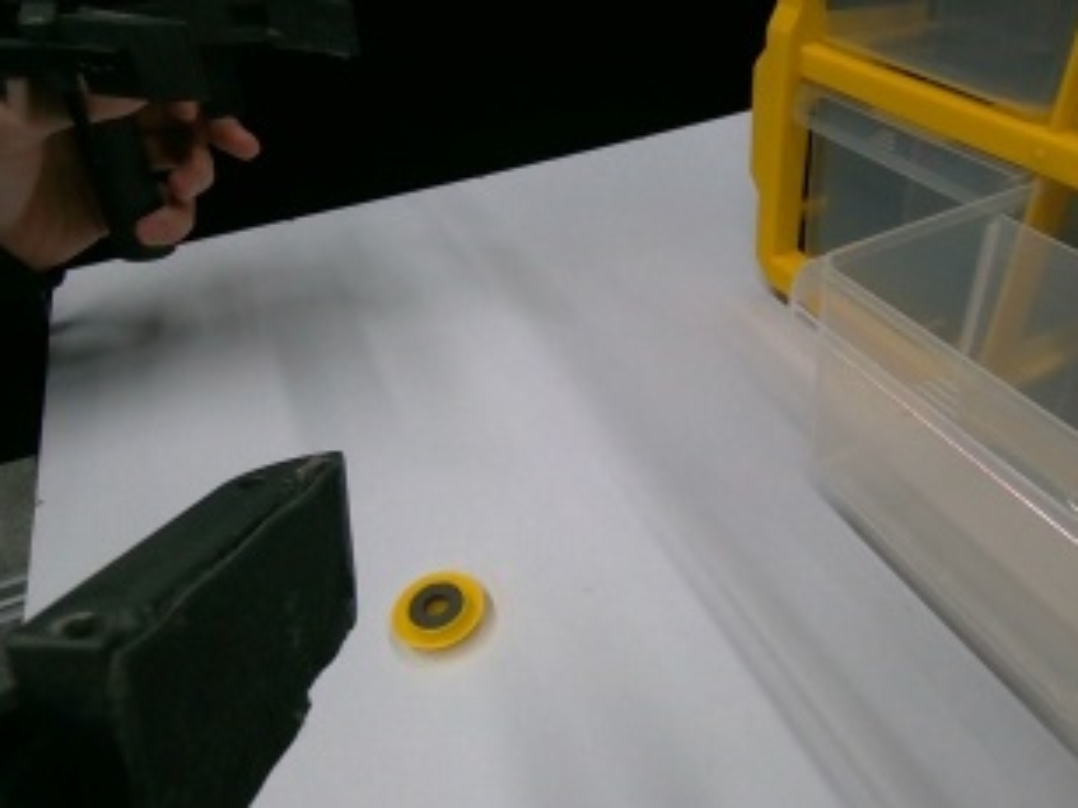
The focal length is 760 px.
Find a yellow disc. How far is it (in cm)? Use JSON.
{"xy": [439, 610], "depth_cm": 25.2}
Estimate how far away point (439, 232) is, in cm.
46.7
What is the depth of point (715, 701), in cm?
22.4
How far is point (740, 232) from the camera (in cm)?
44.8
